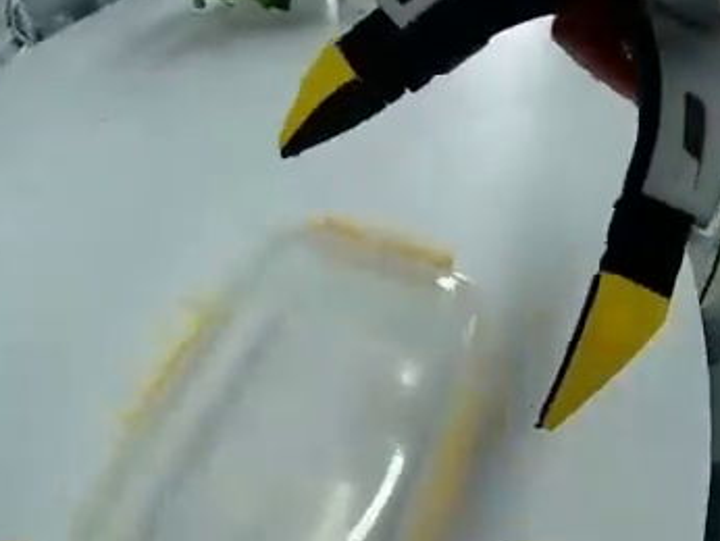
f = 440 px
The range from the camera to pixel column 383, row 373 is 0.233 metres.
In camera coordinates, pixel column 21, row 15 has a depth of 1.724 metres.
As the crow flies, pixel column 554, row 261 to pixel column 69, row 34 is 1.061 metres.
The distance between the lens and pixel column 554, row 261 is 0.304 metres.
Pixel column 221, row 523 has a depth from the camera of 0.172 metres.
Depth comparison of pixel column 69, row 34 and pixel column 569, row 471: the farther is pixel column 69, row 34.
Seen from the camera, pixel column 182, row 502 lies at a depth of 0.176 metres.
